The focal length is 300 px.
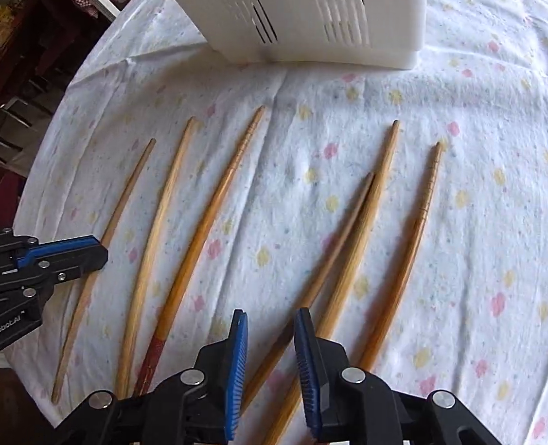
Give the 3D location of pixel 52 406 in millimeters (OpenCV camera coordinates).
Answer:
(-192, 154, 168)

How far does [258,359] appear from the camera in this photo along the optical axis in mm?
132

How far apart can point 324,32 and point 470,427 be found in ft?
0.591

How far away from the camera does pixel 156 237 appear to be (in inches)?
6.62

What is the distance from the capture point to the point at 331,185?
0.476 feet

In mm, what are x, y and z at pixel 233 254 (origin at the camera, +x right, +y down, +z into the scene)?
(-21, 16, 152)

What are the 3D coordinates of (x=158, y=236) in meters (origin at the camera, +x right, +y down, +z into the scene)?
(-0.069, 0.007, 0.171)

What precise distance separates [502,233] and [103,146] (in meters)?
0.280

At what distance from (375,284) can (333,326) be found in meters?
0.026

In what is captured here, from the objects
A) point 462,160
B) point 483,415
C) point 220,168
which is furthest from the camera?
point 220,168

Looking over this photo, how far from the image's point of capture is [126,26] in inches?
11.43

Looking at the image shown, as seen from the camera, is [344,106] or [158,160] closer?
[344,106]

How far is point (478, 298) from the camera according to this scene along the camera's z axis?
4.26 inches

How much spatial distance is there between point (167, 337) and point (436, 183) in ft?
0.532

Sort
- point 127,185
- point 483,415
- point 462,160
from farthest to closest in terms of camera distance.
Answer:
point 127,185, point 462,160, point 483,415

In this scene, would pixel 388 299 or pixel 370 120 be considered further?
pixel 370 120

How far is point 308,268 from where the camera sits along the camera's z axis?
0.137 metres

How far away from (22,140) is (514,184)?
3209 mm

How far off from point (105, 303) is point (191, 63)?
0.190 m

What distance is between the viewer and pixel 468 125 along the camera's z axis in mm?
130

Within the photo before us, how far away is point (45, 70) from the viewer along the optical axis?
124.7 cm

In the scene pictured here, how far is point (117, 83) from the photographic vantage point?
0.242 m

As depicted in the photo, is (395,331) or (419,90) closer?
(395,331)
